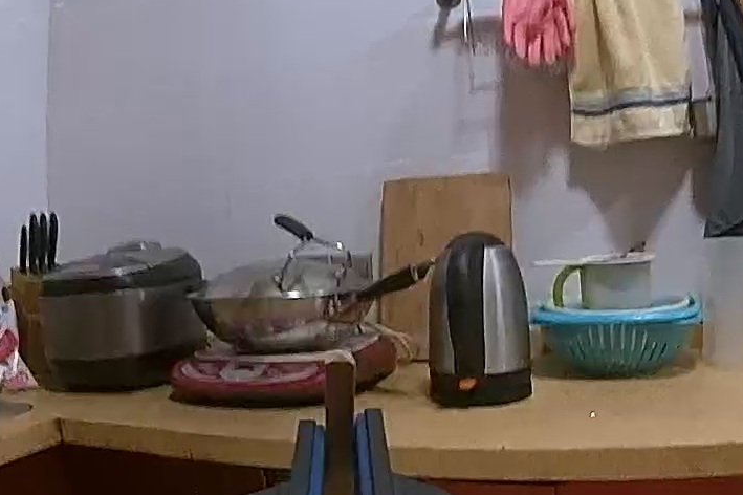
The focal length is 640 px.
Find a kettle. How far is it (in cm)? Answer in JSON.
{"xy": [481, 320], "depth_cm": 83.3}
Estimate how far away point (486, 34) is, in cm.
119.7
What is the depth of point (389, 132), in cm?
129.2
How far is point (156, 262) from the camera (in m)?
1.114
